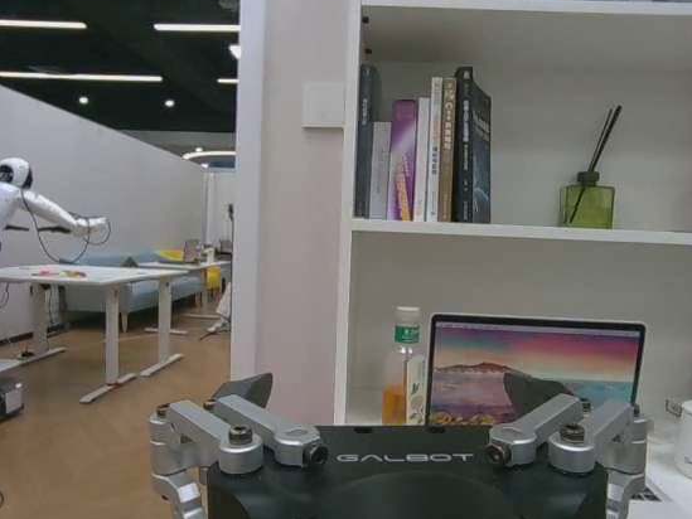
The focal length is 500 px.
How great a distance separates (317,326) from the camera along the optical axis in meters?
1.042

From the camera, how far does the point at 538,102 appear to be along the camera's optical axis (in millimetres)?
970

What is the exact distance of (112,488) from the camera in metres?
2.046

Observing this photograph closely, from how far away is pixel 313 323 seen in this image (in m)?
1.042

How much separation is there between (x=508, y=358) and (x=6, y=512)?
2.072 m

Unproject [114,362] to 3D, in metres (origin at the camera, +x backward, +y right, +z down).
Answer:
(-3.308, -1.529, 0.681)

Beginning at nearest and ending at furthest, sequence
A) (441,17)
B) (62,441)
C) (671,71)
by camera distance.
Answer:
(441,17), (671,71), (62,441)

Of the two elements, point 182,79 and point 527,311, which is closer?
point 527,311

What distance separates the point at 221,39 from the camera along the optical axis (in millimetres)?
6587

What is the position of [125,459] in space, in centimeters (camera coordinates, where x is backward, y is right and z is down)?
(-230.2, -101.9, 92.6)

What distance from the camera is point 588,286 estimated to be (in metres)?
0.984

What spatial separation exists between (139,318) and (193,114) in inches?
109.20

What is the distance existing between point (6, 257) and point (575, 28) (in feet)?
14.558

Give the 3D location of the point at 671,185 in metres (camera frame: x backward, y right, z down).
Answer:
(-0.961, 0.648, -0.147)

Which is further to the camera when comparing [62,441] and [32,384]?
[32,384]

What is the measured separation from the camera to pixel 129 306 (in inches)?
189.06

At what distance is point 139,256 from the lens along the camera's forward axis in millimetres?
6048

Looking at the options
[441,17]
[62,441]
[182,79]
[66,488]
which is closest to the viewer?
[441,17]

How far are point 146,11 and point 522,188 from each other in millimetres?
6189

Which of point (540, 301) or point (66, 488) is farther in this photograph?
point (66, 488)

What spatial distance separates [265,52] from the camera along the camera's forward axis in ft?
3.358

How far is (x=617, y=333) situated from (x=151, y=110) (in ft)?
22.243

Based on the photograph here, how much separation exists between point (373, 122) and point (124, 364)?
3.647 metres
